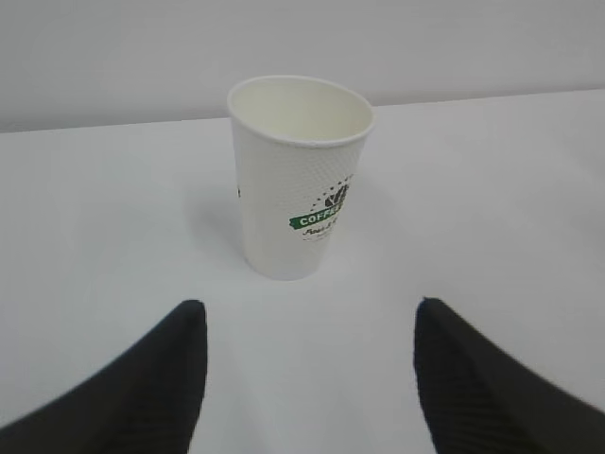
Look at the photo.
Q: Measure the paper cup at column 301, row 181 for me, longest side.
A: Looks like 12.7 centimeters.
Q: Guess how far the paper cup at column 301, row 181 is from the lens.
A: It's roughly 25.6 centimeters from the lens.
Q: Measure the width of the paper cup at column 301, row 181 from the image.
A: My estimate is 7.1 centimeters.
